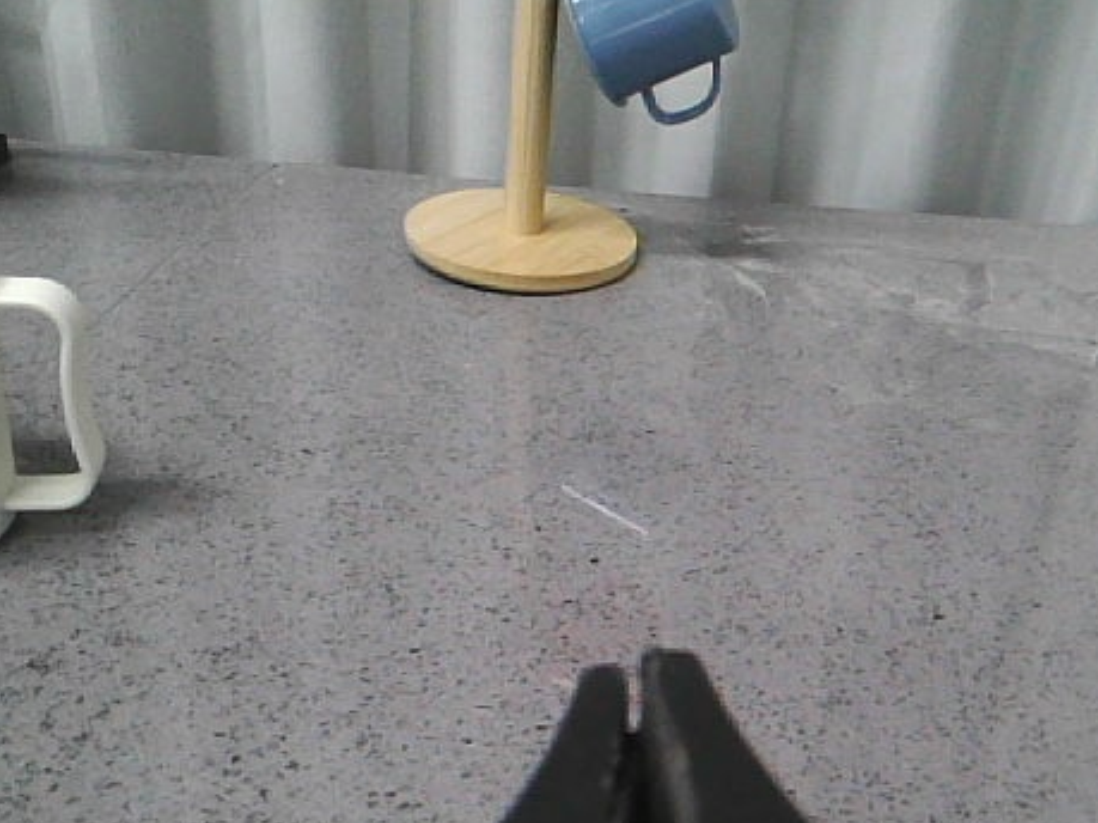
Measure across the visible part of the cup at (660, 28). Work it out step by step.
True size ≈ 7.3 cm
Edges: (587, 56), (730, 2)
Size in the image = √((730 − 587)² + (56 − 2)²) = 153 px
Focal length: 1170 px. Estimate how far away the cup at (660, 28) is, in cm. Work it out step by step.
Distance = focal length × true size ÷ size in the image = 1170 × 7.3 ÷ 153 = 55.8 cm
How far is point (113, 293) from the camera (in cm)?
54.9
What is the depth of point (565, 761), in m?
0.092
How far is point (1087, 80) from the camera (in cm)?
72.6
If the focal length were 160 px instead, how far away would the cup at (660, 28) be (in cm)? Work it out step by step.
Distance = focal length × true size ÷ size in the image = 160 × 7.3 ÷ 153 = 7.6 cm
